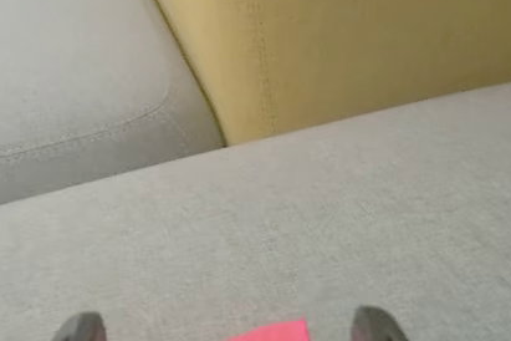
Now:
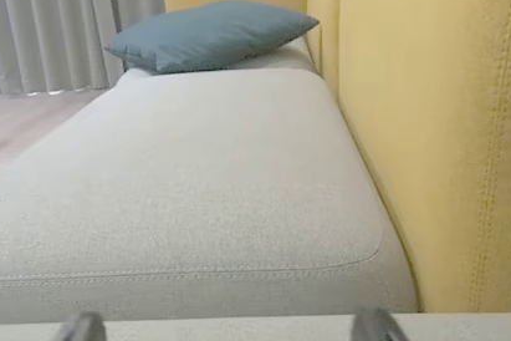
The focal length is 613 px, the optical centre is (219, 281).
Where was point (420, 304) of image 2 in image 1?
[224, 140]
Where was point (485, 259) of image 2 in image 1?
[268, 80]
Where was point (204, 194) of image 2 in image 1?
out of view
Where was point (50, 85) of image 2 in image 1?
out of view
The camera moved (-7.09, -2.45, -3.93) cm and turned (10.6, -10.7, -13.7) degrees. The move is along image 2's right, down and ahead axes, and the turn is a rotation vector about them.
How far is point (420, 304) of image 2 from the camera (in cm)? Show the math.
Match in image 1: (224, 140)
Lens distortion: small
Corrected for the turn = (224, 140) rotated by (-10.6, 10.7, 13.7) degrees = (358, 272)
Parallax in x = 358 - 420 = -62 px
Pixels from centre = 358 - 219 = 139 px
Depth = (focal length * move right - pixels from centre * move ahead) / parallax = (613 * (-7.09) - 139 * (-3.93)) / (-62) = (-4346.17 - (-546.27)) / (-62) = -3799.9 / (-62) = 61.3 cm
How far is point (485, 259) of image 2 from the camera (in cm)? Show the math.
Match in image 1: (268, 80)
Lens distortion: small
Corrected for the turn = (268, 80) rotated by (-10.6, 10.7, 13.7) degrees = (415, 224)
Parallax in x = 415 - 485 = -70 px
Pixels from centre = 415 - 219 = 196 px
Depth = (focal length * move right - pixels from centre * move ahead) / parallax = (613 * (-7.09) - 196 * (-3.93)) / (-70) = (-4346.17 - (-770.28)) / (-70) = -3575.89 / (-70) = 51.1 cm
